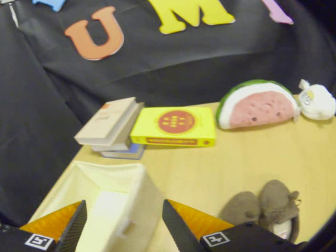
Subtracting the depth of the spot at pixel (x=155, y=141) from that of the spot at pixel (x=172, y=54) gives 193 millimeters.
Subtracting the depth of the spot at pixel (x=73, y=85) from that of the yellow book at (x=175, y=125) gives -349 millimeters.
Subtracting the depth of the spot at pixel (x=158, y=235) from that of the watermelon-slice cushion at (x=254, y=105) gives 170 millimeters.
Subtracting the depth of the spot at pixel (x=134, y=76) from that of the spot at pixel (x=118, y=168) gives -513 millimeters.
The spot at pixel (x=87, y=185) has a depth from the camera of 346 millimeters.
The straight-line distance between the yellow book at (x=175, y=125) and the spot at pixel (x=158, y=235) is 369 millimeters.
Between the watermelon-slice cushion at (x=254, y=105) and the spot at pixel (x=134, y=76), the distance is 611 millimeters.
